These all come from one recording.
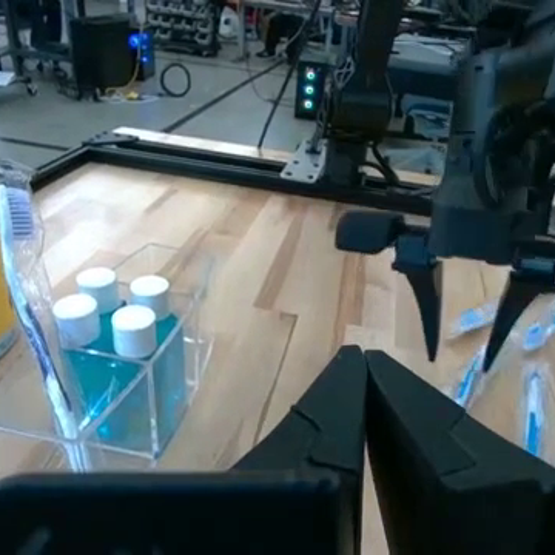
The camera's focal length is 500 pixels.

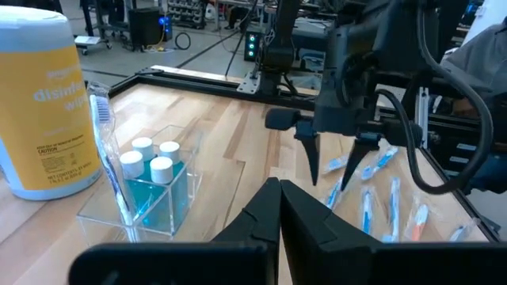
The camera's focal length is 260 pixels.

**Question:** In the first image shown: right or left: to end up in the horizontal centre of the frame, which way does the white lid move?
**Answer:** right

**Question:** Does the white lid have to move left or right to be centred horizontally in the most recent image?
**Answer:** right

